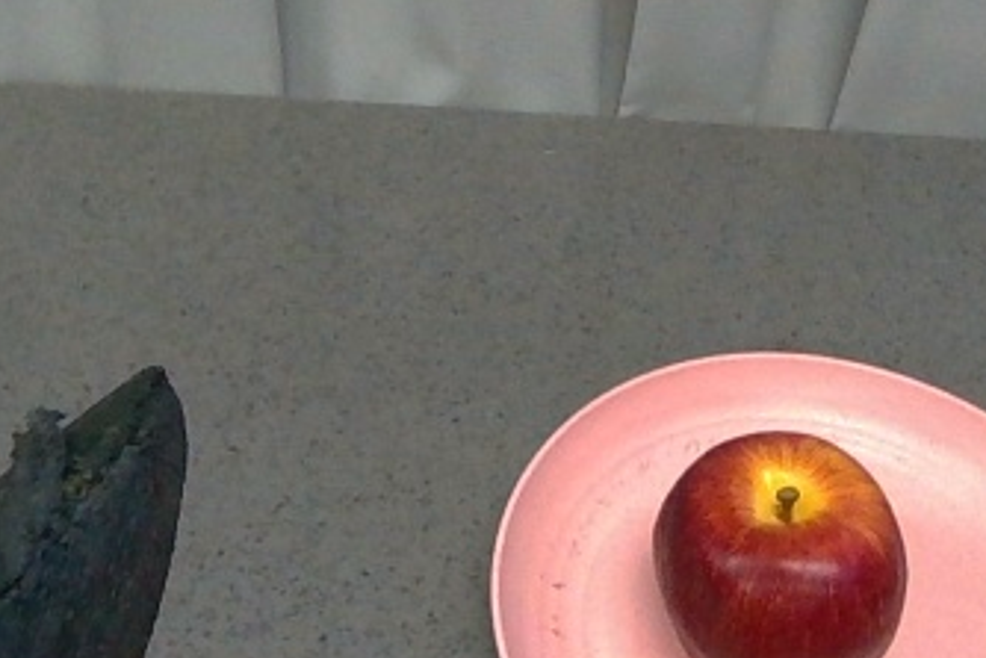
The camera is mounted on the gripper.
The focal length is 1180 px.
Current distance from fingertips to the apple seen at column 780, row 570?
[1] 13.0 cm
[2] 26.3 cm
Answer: 2
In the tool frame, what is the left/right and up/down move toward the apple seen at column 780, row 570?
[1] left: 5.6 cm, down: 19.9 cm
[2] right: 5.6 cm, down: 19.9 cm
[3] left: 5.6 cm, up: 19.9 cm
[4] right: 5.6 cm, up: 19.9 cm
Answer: 2
